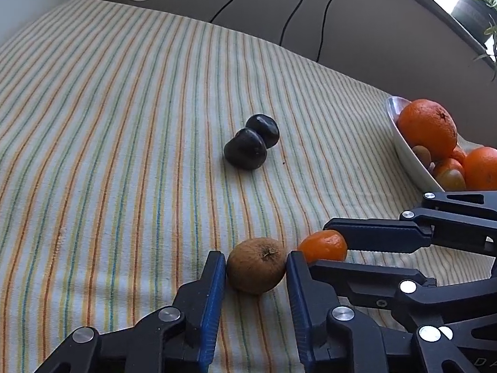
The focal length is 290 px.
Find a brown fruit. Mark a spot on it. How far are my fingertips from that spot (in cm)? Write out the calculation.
Where the fingertips would meet: at (255, 259), depth ≈ 13.1 cm
Brown fruit: at (255, 268), depth ≈ 11.5 cm
Forward = object depth − fingertip depth = 11.5 − 13.1 = -1.6 cm
Right of the fingertips ≈ 0.0 cm
Down from the fingertips ≈ 0.0 cm
Straight-line distance = √(forward² + right² + down²) = √((-1.6)² + 0.0² + 0.0²) = 1.6 cm
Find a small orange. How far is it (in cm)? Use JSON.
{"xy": [327, 245], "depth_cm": 13.9}
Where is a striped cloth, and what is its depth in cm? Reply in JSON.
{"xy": [70, 187], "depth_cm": 12.1}
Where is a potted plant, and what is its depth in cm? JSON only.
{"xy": [471, 10], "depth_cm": 45.9}
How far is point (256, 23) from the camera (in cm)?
44.0
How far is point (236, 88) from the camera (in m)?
0.24
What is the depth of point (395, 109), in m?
0.29
